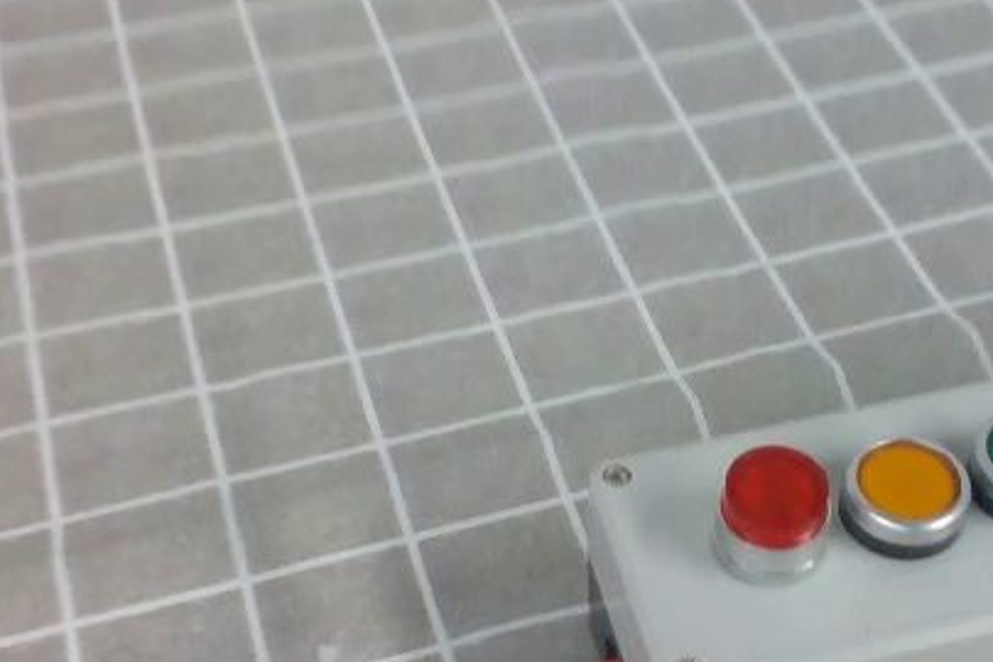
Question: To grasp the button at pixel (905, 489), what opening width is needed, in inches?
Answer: 1.1 inches, roughly.

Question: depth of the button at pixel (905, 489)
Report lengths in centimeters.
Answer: Roughly 34.9 centimeters.

